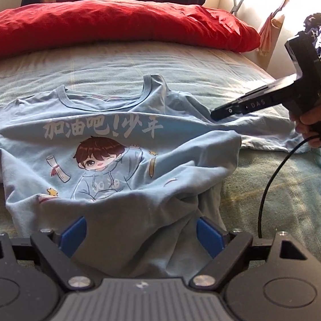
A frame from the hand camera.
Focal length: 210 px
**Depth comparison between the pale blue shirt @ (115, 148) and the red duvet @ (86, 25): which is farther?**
The red duvet.

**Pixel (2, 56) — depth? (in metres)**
Approximately 0.488 m.

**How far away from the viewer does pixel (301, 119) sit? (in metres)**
Approximately 0.250 m.

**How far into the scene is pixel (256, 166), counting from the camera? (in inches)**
Approximately 12.0 in.

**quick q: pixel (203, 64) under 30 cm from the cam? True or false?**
False.

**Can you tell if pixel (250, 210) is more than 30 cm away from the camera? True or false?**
False.

